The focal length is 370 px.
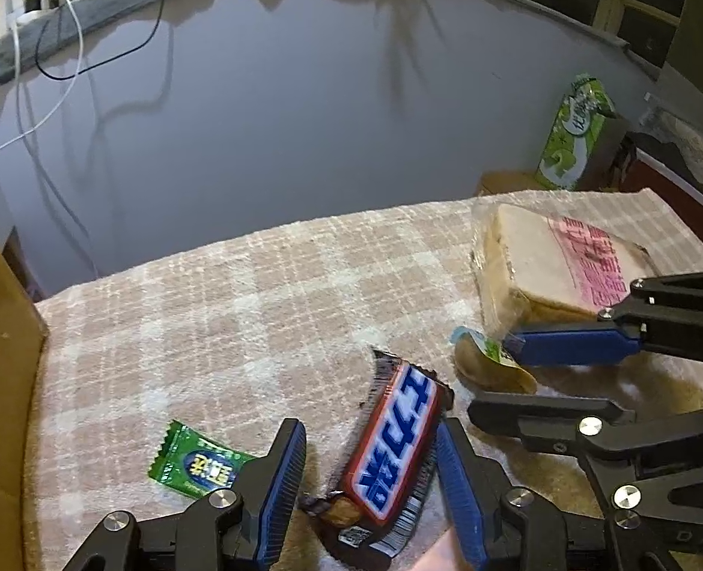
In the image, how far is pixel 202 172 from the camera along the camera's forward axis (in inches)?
22.29

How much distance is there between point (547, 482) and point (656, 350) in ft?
0.23

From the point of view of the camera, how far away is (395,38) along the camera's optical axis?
51.8 cm

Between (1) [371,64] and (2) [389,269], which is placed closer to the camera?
(2) [389,269]

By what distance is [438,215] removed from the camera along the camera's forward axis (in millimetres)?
235

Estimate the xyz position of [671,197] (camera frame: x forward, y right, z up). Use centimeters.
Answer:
(59.6, 72.4, 23.6)

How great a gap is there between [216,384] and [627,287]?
0.669 feet

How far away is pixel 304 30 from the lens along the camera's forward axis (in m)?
0.46

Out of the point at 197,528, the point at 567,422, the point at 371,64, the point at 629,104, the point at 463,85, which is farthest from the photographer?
the point at 629,104

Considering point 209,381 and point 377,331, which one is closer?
point 209,381

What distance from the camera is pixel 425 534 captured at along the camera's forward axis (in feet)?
0.35

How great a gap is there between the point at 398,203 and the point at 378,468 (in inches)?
28.56

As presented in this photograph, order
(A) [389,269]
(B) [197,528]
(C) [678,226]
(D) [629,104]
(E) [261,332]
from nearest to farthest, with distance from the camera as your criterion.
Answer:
1. (B) [197,528]
2. (E) [261,332]
3. (A) [389,269]
4. (C) [678,226]
5. (D) [629,104]

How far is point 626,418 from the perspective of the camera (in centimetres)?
8.4

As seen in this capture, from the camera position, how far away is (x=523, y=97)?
0.68m

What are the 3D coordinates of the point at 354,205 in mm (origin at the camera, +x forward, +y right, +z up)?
(743, 4, 164)

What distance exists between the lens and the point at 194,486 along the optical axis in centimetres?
10.7

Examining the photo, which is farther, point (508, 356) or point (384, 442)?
point (508, 356)

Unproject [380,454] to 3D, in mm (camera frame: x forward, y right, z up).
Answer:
(106, 9, -52)

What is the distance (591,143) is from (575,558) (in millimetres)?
867

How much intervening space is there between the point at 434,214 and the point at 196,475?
0.657 feet

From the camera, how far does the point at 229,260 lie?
0.19 m

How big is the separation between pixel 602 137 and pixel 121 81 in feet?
3.02
